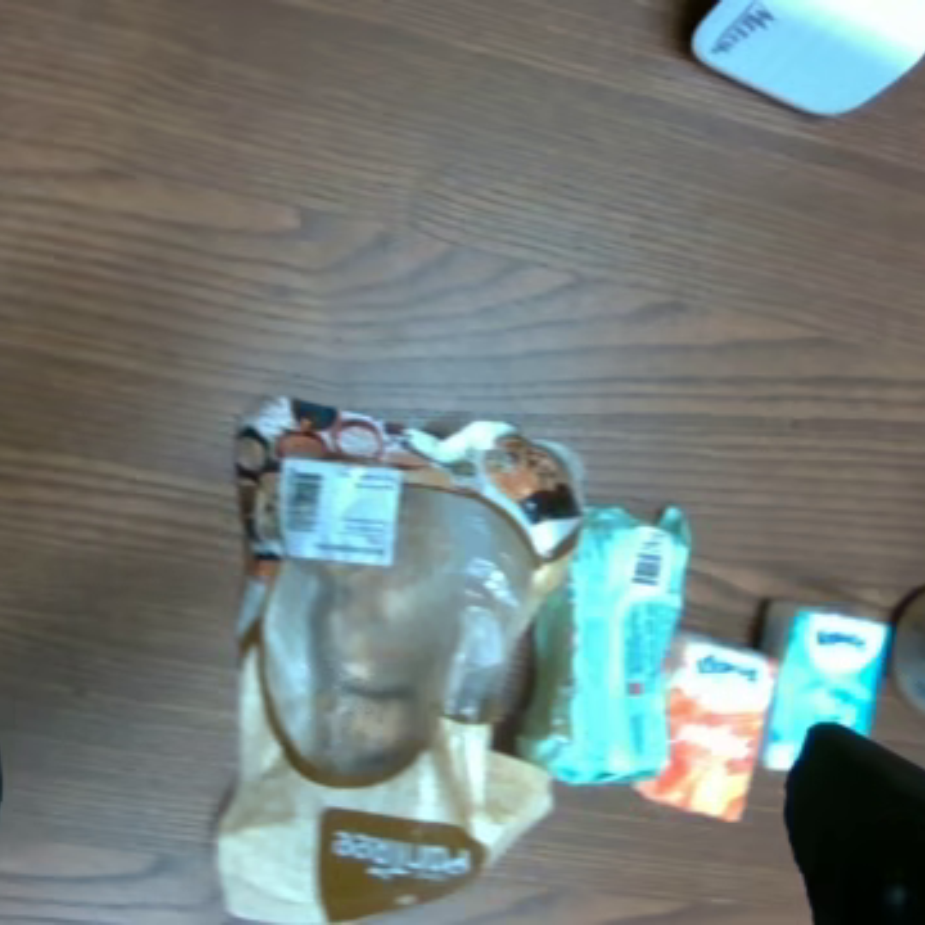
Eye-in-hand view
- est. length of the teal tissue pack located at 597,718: 4.7 in
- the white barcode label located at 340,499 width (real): 1.9 in
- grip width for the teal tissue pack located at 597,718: 2.3 in
